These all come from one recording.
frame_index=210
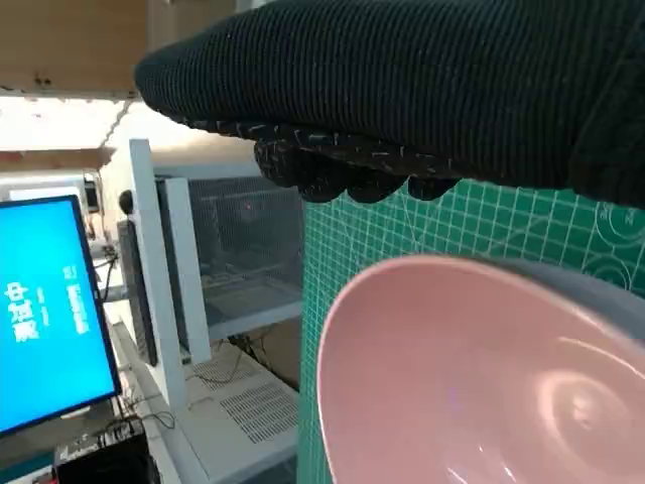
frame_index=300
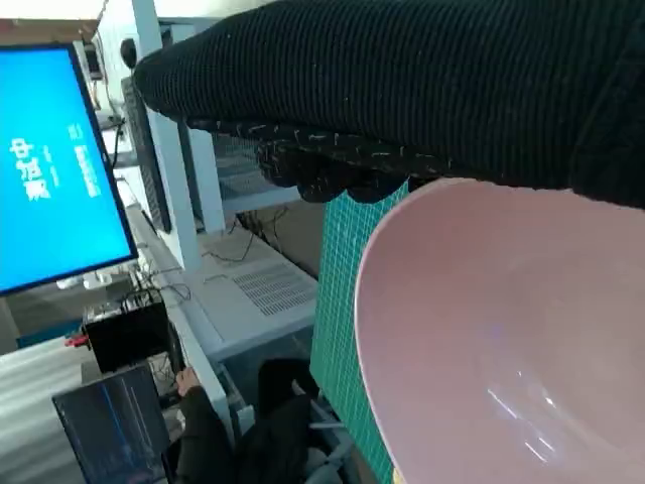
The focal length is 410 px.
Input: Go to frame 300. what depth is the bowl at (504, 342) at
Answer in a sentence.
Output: The depth of the bowl at (504, 342) is 19 centimeters.
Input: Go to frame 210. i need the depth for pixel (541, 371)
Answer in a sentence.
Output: The depth at pixel (541, 371) is 14 centimeters.
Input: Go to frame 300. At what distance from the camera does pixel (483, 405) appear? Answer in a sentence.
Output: As far as I can tell, pixel (483, 405) is 20 centimeters from the camera.
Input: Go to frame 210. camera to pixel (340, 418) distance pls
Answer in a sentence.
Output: As far as I can tell, pixel (340, 418) is 18 centimeters from the camera.
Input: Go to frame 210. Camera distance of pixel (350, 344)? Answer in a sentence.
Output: The z-distance from the camera to pixel (350, 344) is 16 centimeters.
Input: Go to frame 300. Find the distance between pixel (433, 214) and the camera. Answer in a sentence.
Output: The range from the camera to pixel (433, 214) is 15 centimeters.
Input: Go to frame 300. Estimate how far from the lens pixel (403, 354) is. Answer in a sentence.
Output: The distance from the camera to pixel (403, 354) is 20 centimeters.
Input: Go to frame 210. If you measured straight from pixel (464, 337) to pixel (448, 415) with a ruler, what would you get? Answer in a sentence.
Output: Going straight from pixel (464, 337) to pixel (448, 415) covers 4 centimeters.
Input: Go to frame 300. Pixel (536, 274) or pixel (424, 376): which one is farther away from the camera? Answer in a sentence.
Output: Ranking pixel (536, 274) and pixel (424, 376) by depth, the farther comes out as pixel (424, 376).
